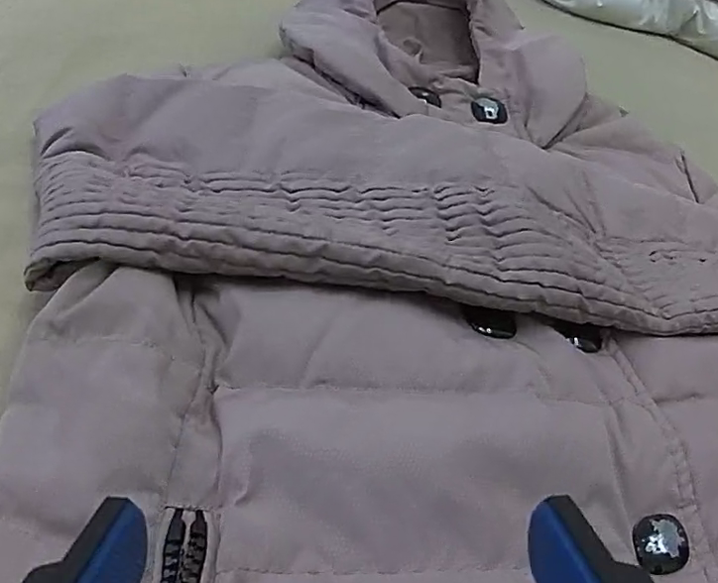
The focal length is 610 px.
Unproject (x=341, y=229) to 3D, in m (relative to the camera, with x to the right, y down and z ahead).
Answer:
(-0.007, -0.027, 0.262)

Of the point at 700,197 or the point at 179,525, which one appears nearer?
the point at 179,525

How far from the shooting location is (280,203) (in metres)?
0.271

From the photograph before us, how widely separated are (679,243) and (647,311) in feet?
0.305

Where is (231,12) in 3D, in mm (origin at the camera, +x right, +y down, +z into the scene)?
(-130, -295, 585)

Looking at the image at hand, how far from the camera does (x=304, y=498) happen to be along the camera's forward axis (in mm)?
188

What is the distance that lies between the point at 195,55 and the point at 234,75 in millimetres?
122

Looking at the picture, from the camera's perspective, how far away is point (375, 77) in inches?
15.53

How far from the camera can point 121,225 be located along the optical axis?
0.240 metres

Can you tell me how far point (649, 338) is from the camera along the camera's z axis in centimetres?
28.7

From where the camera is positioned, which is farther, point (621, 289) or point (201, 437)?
point (621, 289)

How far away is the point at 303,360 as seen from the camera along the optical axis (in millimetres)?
230

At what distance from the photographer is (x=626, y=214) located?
0.349 m

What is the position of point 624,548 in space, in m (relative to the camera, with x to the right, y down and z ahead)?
(0.100, 0.094, 0.198)

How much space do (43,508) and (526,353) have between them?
0.198 meters

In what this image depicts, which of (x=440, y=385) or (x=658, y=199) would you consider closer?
(x=440, y=385)

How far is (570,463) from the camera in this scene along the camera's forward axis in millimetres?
218

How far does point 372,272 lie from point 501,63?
30.2cm

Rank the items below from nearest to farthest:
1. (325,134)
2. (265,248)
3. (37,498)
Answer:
(37,498) < (265,248) < (325,134)

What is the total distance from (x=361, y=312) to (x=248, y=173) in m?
0.094

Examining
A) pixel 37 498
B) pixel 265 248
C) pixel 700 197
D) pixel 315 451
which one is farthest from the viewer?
pixel 700 197

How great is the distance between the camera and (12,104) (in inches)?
15.13
